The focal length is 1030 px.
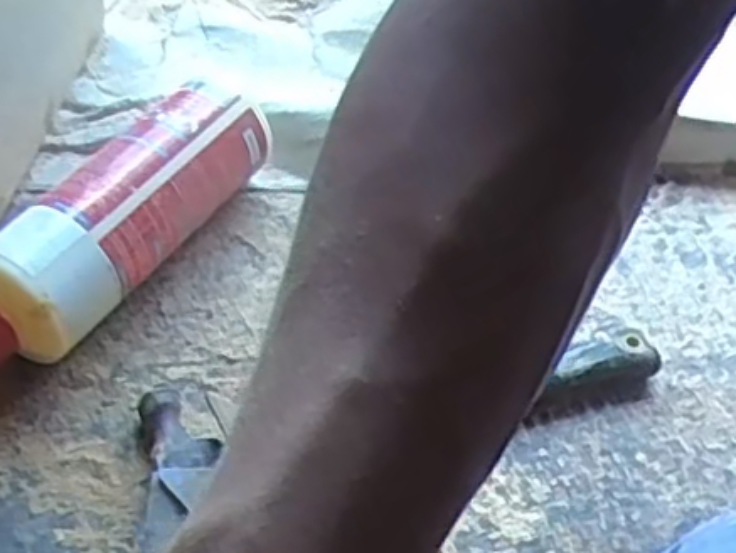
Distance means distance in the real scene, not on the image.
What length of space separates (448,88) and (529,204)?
0.109ft

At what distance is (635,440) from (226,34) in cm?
38.1

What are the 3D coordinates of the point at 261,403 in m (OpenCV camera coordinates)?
(-0.024, 0.029, 0.235)

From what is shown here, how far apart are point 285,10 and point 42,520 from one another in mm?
402

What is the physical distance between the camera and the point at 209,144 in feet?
1.79

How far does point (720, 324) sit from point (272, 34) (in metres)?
0.35

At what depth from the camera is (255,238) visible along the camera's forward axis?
1.913 ft

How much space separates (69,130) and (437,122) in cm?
43.3

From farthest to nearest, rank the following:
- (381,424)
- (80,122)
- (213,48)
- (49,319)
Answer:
(213,48), (80,122), (49,319), (381,424)

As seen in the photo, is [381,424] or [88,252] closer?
[381,424]

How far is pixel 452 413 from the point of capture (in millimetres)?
238

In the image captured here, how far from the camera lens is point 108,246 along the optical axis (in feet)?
1.64

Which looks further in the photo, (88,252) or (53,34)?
(53,34)

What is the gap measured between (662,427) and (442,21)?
0.35 meters

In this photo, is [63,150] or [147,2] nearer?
[63,150]

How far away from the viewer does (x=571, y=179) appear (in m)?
0.25

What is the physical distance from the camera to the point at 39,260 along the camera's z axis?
47.8 cm

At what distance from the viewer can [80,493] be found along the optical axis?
0.48m

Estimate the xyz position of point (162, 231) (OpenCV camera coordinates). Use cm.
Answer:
(-10.5, -2.3, 52.8)

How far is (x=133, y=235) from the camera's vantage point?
503 millimetres

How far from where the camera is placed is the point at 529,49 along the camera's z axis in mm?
243

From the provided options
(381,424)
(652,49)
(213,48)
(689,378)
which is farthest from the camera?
(213,48)

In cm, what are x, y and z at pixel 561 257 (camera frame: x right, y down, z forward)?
(4.7, -0.5, 25.4)
